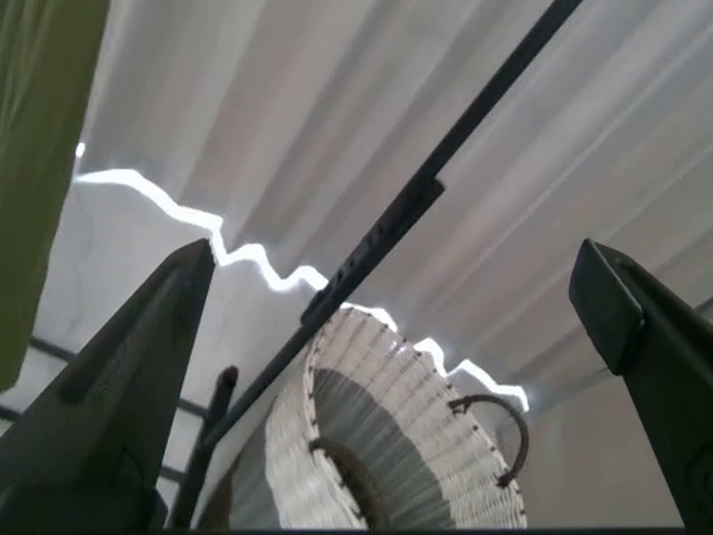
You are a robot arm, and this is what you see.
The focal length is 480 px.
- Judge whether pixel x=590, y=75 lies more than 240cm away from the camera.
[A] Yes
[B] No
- [B] No
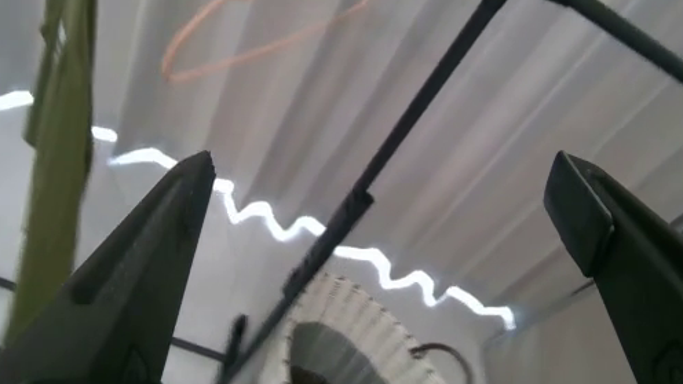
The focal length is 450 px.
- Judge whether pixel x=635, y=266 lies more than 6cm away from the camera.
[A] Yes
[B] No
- [A] Yes
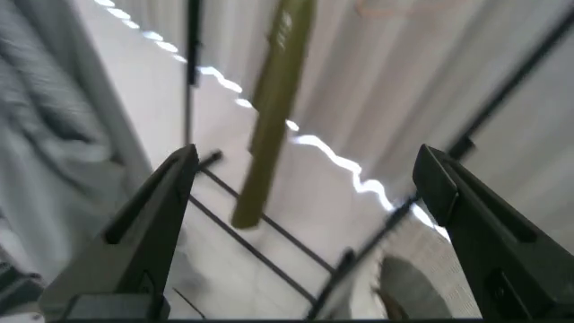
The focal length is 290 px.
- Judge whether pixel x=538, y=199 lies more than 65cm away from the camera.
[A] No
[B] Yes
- [B] Yes
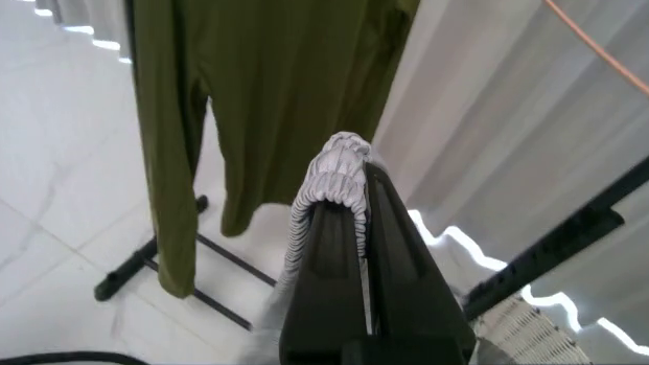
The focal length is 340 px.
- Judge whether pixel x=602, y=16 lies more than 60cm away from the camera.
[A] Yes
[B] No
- [A] Yes
